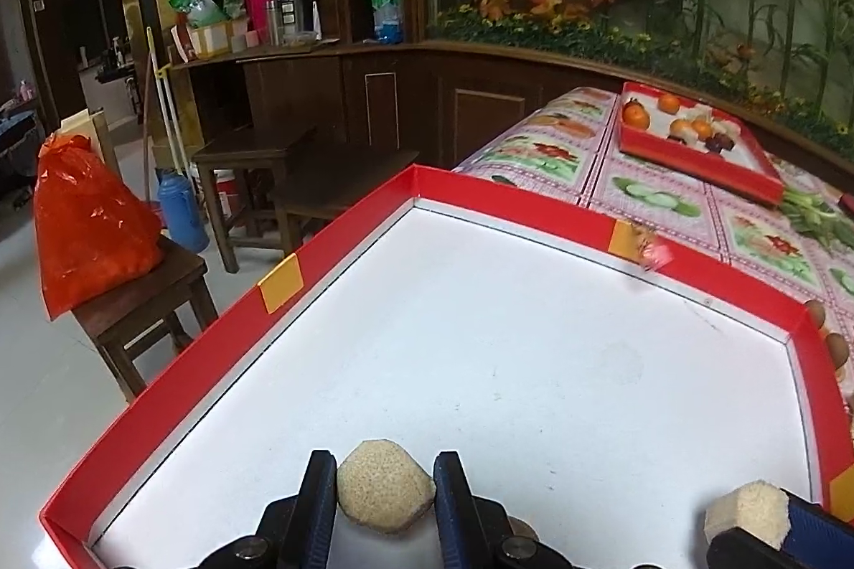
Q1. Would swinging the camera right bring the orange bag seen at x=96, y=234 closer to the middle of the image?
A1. No

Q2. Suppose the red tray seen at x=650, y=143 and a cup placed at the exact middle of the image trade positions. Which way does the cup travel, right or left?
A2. Right

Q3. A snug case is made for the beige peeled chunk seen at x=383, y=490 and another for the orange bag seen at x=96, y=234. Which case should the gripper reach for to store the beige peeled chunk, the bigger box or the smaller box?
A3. The smaller box

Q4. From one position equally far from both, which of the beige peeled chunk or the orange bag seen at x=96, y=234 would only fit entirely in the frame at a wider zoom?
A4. The orange bag

